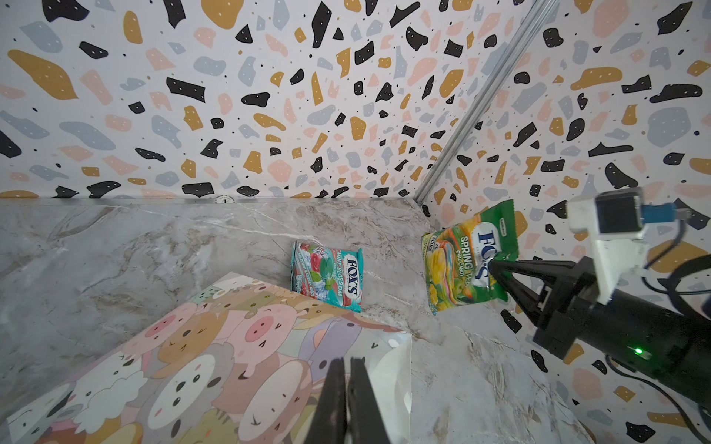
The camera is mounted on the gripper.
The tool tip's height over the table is 32 centimeters.
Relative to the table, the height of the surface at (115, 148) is 8 centimeters.
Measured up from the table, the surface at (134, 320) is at 0 centimeters.
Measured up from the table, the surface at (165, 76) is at 21 centimeters.
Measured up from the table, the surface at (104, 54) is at 22 centimeters.
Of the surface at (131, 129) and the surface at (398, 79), the surface at (398, 79) is higher.
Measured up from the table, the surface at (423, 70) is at 33 centimeters.
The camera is 41 centimeters above the table.
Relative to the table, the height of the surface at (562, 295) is 29 centimeters.
